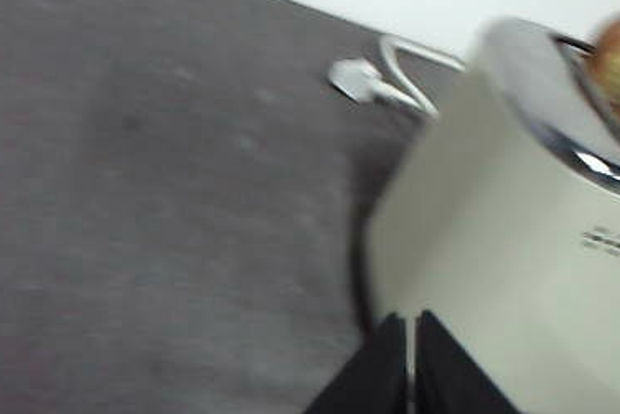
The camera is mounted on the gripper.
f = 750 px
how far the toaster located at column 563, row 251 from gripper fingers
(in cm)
22.8 cm
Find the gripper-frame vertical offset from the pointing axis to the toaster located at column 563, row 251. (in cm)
down by 9.0 cm
